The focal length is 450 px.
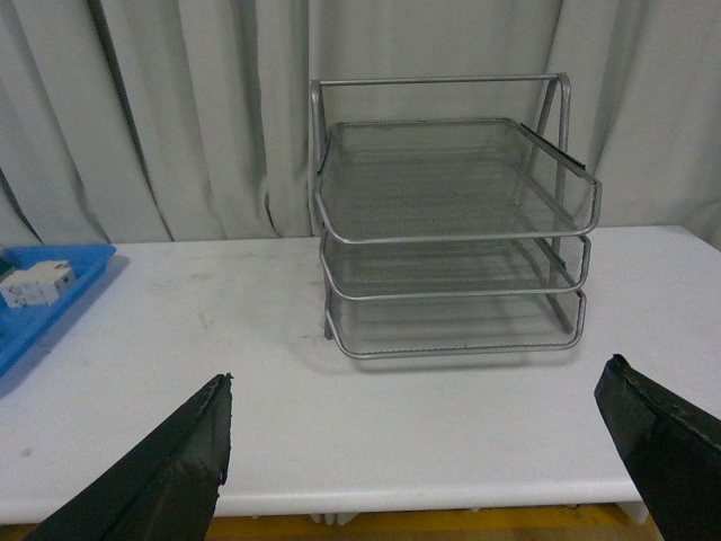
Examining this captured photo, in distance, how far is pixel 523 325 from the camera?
20.90 inches

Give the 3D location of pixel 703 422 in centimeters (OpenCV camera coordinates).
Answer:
(5.9, 2.5, 7.6)

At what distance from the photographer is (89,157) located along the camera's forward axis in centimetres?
63.8

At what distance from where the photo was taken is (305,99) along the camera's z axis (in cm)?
61.4

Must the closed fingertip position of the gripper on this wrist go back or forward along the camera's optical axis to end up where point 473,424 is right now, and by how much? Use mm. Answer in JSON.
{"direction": "forward", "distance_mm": 313}

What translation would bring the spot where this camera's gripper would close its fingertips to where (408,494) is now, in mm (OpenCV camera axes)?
(30, 153, 259)

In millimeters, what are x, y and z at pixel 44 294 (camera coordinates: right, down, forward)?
(-425, 25, 596)

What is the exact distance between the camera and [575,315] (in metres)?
0.52

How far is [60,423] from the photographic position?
433mm

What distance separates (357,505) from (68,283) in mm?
515

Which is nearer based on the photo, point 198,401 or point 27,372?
point 198,401

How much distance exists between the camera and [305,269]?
0.66 metres

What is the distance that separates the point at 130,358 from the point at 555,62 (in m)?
0.66

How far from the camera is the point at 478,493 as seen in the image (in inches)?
14.15

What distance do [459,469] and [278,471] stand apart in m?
0.15

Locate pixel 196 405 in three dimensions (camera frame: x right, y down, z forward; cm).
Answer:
(-3.2, 2.5, 8.6)

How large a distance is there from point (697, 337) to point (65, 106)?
84.3cm

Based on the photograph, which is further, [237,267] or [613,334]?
[237,267]

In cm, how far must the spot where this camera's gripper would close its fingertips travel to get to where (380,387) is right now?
36.5

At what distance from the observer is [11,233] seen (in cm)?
71.6

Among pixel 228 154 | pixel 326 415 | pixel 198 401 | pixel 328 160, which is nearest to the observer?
pixel 198 401

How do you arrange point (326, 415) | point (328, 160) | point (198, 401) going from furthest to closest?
point (328, 160), point (326, 415), point (198, 401)

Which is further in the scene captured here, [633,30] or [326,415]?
[633,30]

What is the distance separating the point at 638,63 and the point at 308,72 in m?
0.44

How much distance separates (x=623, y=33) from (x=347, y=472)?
2.054 ft

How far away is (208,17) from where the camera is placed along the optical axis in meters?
0.55

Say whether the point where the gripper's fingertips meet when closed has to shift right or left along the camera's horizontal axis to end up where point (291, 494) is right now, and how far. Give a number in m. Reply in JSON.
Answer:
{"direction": "left", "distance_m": 0.064}
